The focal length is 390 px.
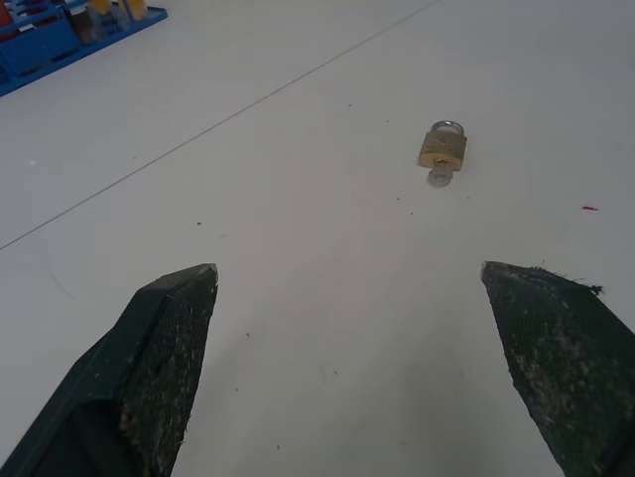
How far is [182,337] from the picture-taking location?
78mm

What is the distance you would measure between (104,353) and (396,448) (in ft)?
0.316

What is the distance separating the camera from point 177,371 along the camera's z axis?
7.5 centimetres

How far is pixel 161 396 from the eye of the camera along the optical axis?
0.068 m

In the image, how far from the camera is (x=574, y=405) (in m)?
0.067

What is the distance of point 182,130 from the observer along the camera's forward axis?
0.277 meters

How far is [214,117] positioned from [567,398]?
0.274 metres

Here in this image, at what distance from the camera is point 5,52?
36.7cm

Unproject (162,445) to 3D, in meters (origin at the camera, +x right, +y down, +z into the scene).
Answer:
(-0.027, 0.036, 0.067)

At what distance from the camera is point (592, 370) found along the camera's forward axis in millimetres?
63

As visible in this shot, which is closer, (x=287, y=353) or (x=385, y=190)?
(x=287, y=353)

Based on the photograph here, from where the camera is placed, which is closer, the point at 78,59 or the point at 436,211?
the point at 436,211

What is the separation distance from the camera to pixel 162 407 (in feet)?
0.224

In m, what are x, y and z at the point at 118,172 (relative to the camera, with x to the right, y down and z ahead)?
(-0.130, -0.045, 0.252)

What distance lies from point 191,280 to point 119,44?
45.3 cm

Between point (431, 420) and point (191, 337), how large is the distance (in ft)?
0.270

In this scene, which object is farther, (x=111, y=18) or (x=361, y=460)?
(x=111, y=18)
